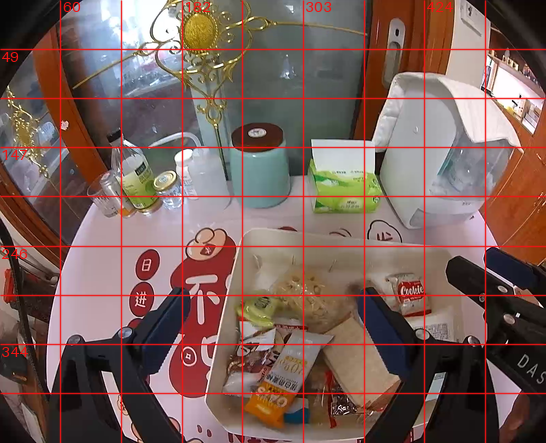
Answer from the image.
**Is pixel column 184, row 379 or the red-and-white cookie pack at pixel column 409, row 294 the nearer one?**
Pixel column 184, row 379.

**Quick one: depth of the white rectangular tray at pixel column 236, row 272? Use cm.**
~23.0 centimetres.

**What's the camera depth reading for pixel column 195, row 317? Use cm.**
~27.3 centimetres.

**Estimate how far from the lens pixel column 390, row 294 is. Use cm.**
~27.3 centimetres.

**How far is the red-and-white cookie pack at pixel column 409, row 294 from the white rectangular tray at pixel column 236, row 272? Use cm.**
~25.2 centimetres.

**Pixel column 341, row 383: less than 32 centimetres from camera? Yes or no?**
Yes.

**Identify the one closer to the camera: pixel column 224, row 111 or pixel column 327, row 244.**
Pixel column 327, row 244.

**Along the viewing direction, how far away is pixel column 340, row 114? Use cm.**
~36.2 centimetres.

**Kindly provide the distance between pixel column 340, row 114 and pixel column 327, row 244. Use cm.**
~28.4 centimetres.

